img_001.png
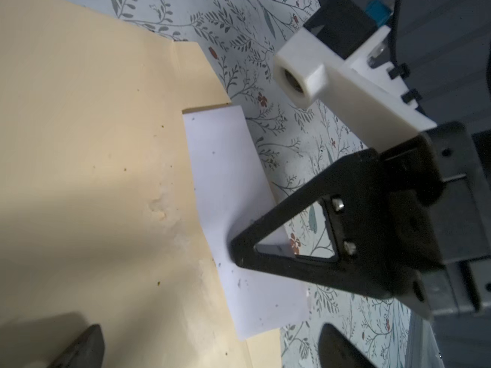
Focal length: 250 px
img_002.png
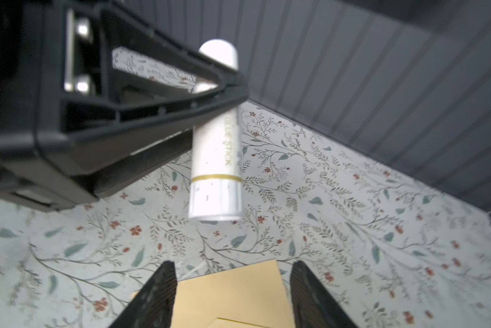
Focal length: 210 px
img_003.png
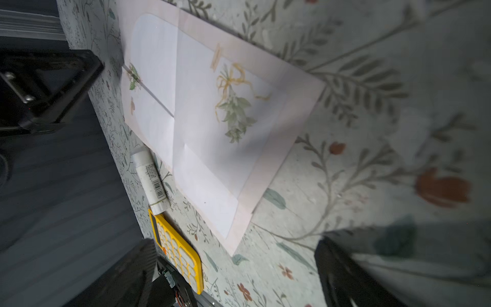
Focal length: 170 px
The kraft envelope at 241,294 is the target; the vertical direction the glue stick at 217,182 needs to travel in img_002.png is down.
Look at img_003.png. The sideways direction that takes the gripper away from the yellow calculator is right.
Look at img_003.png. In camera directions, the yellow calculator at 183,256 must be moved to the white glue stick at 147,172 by 0.056 metres left, 0.116 metres up and 0.007 metres forward.
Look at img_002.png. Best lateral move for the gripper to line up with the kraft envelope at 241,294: right.
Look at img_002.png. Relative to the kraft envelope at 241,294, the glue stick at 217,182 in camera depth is closer.
